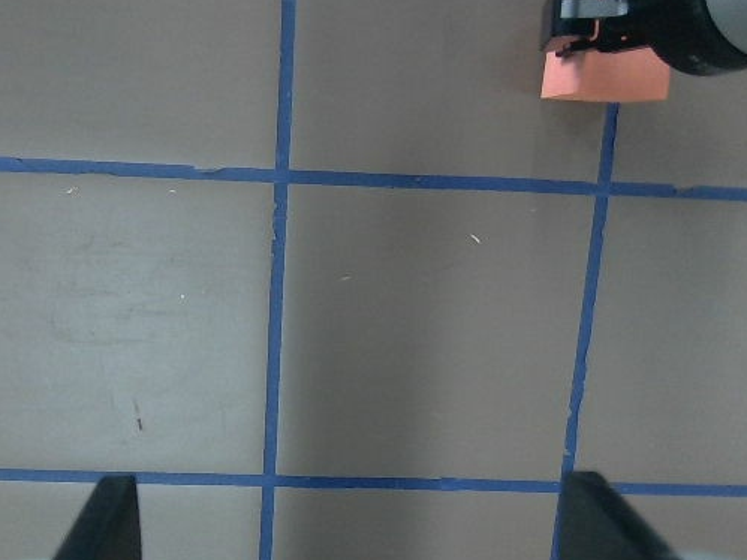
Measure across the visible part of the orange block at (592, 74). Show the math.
Physical size ≈ 7.9 cm
Edges: (544, 74), (669, 74)
Size in the image = 669 - 544 = 125 px
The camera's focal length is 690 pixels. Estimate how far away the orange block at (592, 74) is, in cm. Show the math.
Distance = focal length · physical size / size in the image = 690 · 7.9 / 125 = 43.6 cm
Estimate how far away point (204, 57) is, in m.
0.500
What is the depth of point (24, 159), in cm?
50.5
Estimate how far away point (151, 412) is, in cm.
53.8
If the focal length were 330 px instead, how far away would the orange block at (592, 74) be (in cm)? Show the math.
Distance = focal length · physical size / size in the image = 330 · 7.9 / 125 = 20.9 cm
